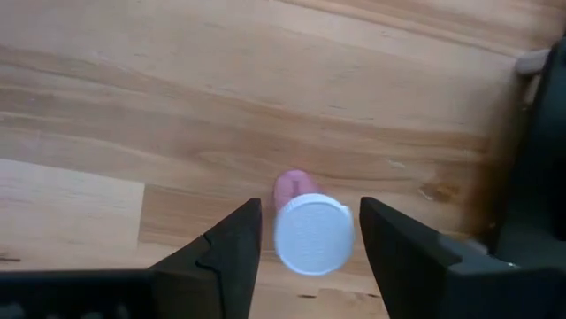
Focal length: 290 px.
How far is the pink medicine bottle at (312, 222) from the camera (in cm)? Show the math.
Physical size ≈ 2.4 cm
Edges: (276, 223), (352, 222)
Size in pixels = √((352 − 276)² + (223 − 222)²) = 76 px
Depth = focal length × physical size ÷ size in pixels = 290 × 2.4 ÷ 76 = 9.2 cm
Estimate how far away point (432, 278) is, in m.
0.06
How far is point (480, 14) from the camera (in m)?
0.15
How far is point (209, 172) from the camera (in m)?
0.15
